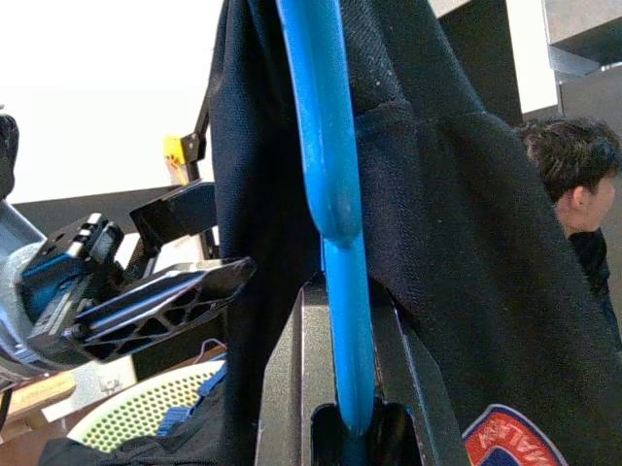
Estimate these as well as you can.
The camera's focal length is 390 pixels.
From where this photo was taken, how far away is the spot at pixel (576, 129), in cm?
Approximately 72.9 centimetres.
From where this photo was taken, how far away is the spot at pixel (511, 350), in cm?
Approximately 9.7 centimetres.
From where this photo was taken, how far away is the spot at pixel (305, 373), in cm?
Approximately 6.4 centimetres.
